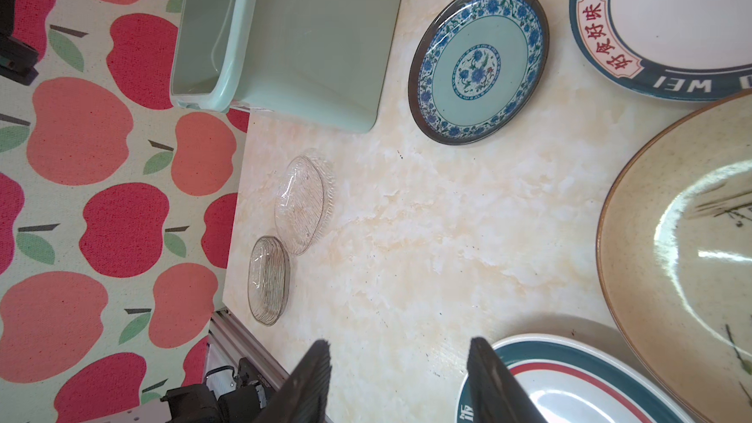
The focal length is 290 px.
the blue-patterned plate at (480, 59) up/down offset (gripper frame) - up by 2.7 inches
horizontal and vertical end effector correction for the lettered plate at (613, 416) - right by 6.1 inches, down by 5.4 inches
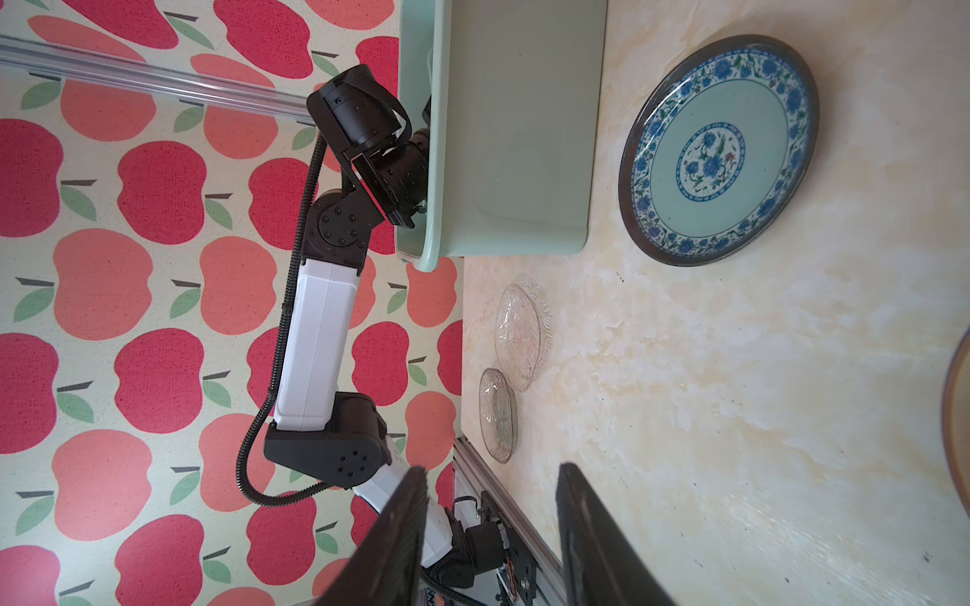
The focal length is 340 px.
the small blue-patterned plate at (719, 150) up/down offset (gripper frame) - up by 2.4 inches
